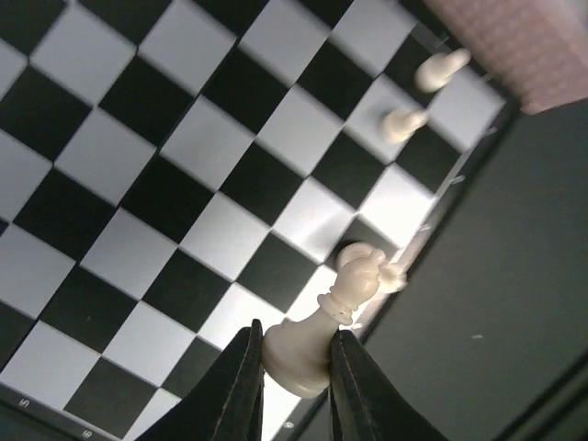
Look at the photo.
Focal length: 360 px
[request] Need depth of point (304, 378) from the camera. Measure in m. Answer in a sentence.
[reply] Point (304, 378) has a depth from the camera of 0.063 m.
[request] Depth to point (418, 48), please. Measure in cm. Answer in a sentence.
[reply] Seen from the camera, point (418, 48) lies at a depth of 18.2 cm.
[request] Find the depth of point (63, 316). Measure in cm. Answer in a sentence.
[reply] Point (63, 316) appears at a camera distance of 16.4 cm.
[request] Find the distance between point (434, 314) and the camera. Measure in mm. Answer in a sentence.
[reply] Looking through the camera, point (434, 314) is about 214 mm away.
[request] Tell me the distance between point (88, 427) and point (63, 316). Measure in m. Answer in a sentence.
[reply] From point (88, 427) to point (63, 316) it is 0.056 m.
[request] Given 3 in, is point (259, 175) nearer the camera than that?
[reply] no
